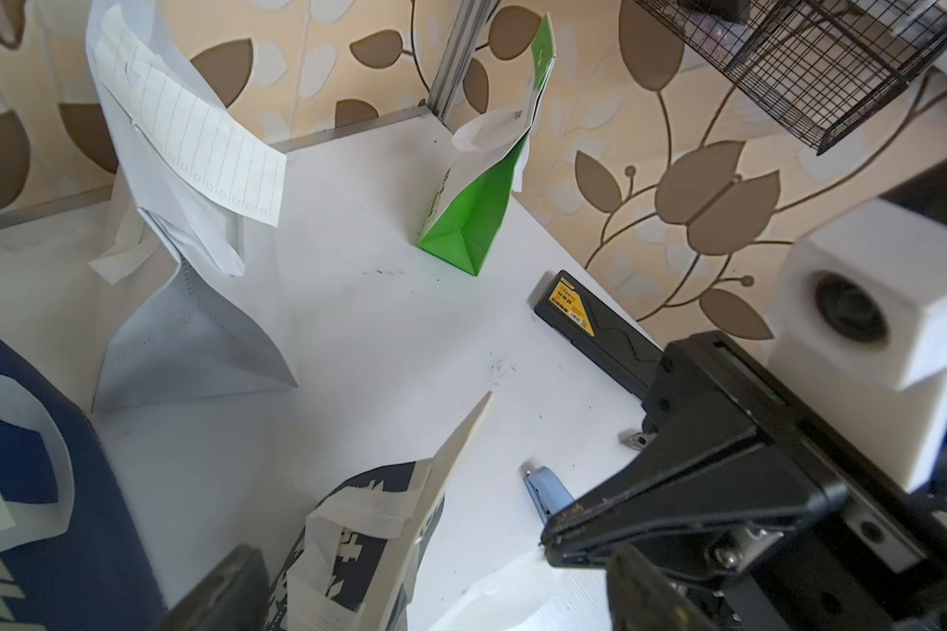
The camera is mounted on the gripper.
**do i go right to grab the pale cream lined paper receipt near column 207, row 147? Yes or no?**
No

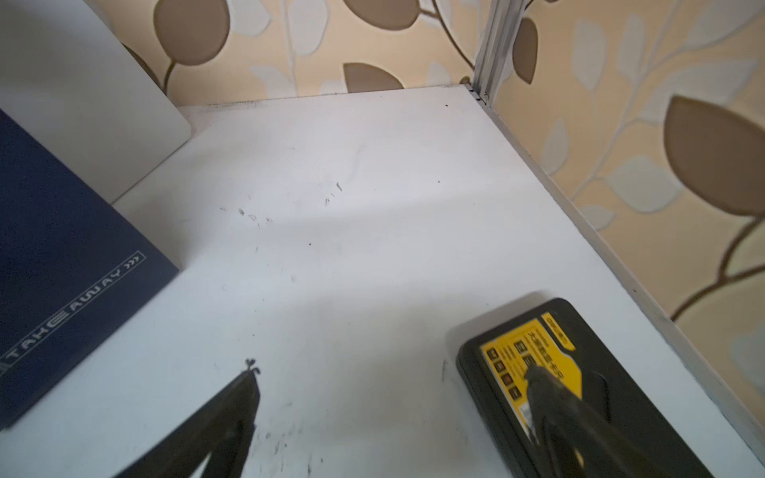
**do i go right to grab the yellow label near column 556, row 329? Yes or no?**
Yes

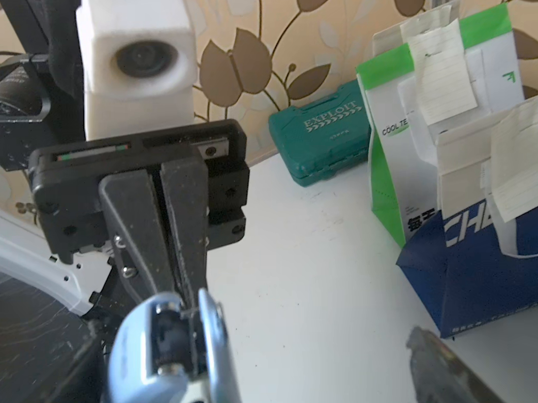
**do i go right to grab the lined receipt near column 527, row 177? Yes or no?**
Yes

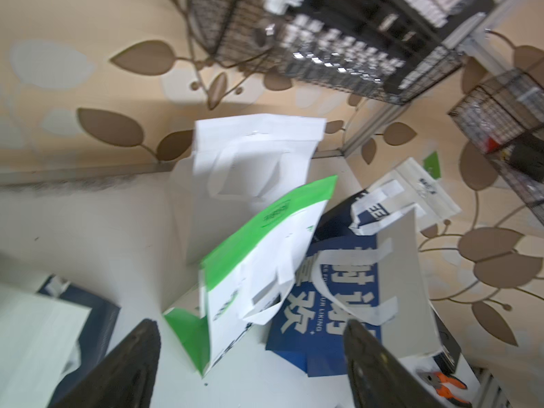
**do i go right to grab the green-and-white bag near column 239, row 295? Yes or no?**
No

